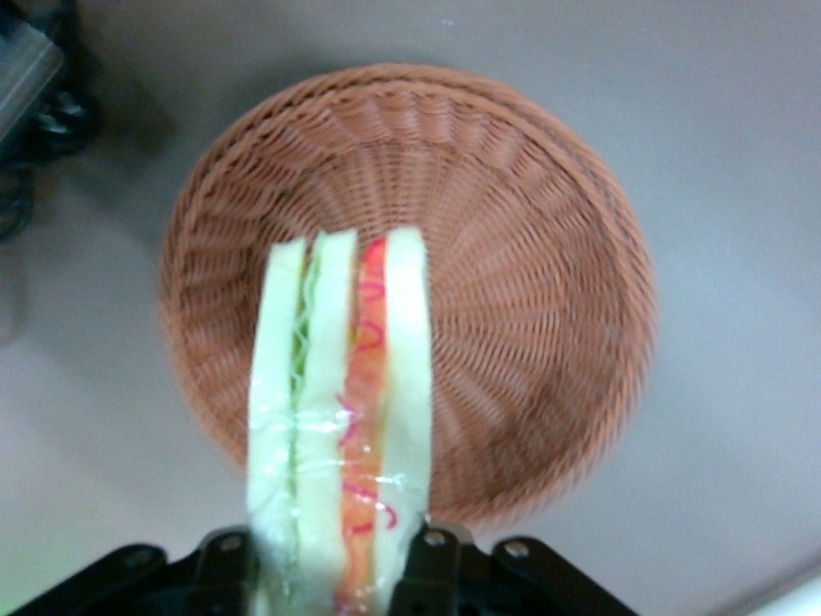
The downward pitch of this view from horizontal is 73 degrees.
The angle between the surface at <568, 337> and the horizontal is 35 degrees.
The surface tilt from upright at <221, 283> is 34 degrees.
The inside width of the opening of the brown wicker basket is 10.4 inches.
